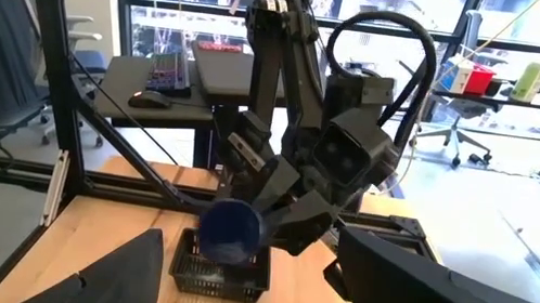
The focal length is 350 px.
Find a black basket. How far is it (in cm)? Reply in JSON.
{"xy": [236, 282], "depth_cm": 53.7}
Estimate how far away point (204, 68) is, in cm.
115.0
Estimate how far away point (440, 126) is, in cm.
320.0
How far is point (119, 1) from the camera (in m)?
3.319
